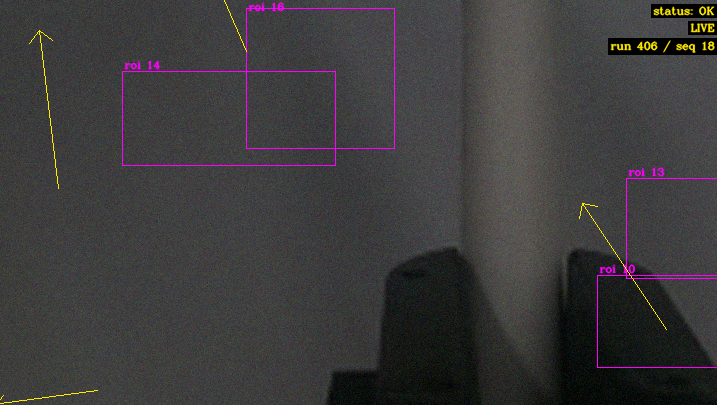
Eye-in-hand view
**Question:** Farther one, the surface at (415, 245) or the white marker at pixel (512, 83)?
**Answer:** the surface at (415, 245)

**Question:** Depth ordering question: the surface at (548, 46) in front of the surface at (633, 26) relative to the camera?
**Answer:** yes

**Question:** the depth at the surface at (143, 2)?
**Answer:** 0.198 m

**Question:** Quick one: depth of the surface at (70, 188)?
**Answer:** 0.181 m

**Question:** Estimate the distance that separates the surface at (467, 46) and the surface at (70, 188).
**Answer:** 0.109 m

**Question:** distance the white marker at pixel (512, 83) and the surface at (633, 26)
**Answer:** 0.103 m

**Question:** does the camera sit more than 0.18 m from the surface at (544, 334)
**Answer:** no

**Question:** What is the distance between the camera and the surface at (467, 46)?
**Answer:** 0.097 m

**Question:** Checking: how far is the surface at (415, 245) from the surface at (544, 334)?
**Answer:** 0.079 m

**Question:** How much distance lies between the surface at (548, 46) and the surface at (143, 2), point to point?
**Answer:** 0.125 m

